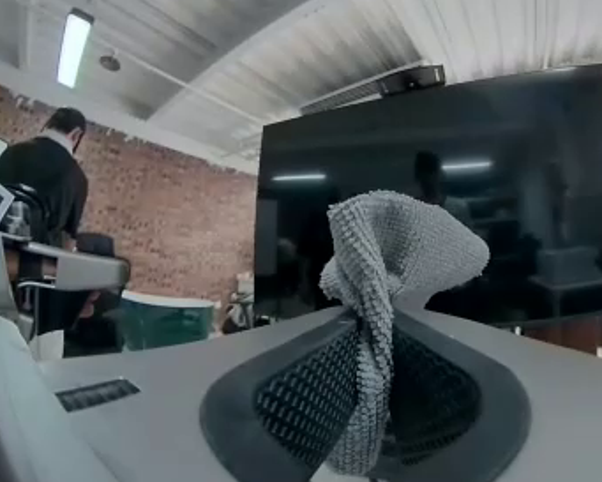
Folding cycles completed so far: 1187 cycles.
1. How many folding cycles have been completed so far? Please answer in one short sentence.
A total of 1187 folding cycles have been completed so far.
2. From the camera's point of view, is pixel 331,76 more than 2 meters away? True or false?
True.
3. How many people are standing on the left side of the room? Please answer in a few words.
One person.
4. farther from camera: pixel 364,129 or pixel 534,209?
Pixel 364,129.
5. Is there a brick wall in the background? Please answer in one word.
Yes.
6. The TV @ 445,191: less than 1 meter from camera? True or false?
True.
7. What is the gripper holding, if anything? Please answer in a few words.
A grey textured cloth.
